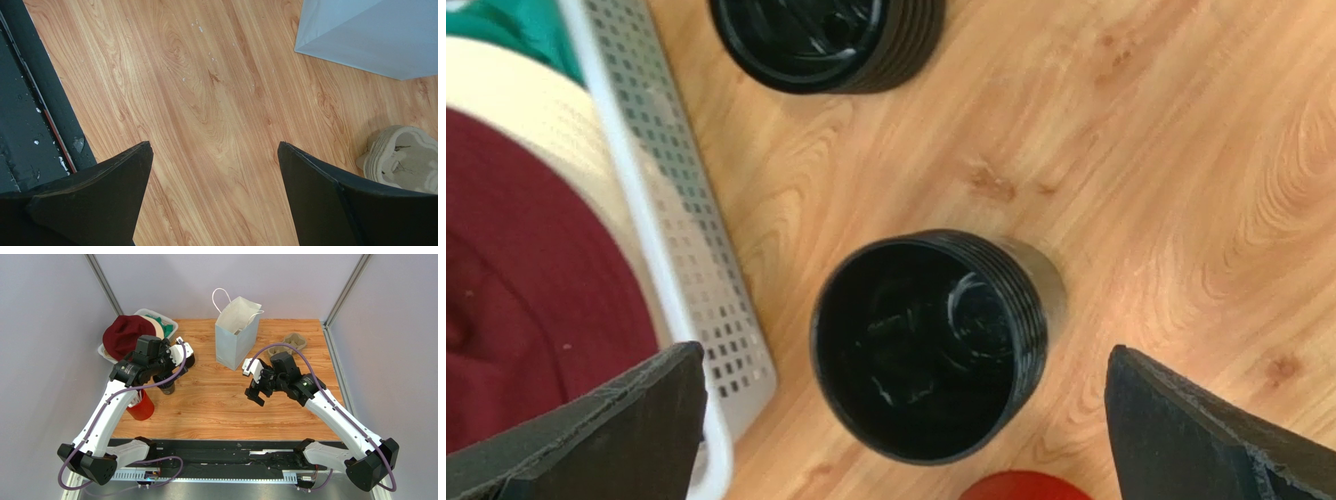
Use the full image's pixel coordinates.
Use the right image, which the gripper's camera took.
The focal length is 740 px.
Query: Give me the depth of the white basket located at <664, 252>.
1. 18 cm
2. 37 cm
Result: 2
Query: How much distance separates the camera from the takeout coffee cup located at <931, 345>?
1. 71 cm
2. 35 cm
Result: 2
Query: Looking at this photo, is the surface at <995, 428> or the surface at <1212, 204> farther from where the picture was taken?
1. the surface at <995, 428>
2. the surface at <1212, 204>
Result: 2
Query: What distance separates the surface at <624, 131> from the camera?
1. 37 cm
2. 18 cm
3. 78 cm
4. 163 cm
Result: 1
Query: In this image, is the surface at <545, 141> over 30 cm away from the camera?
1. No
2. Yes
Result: 2
